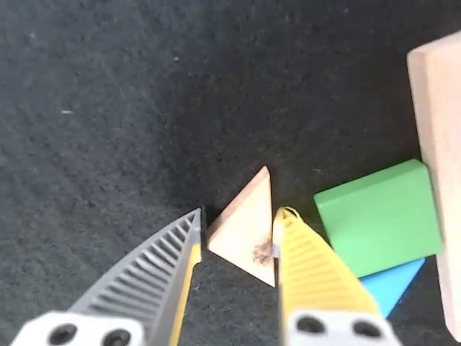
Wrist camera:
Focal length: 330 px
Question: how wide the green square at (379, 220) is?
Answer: 0.034 m.

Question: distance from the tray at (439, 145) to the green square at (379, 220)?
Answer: 0.029 m.

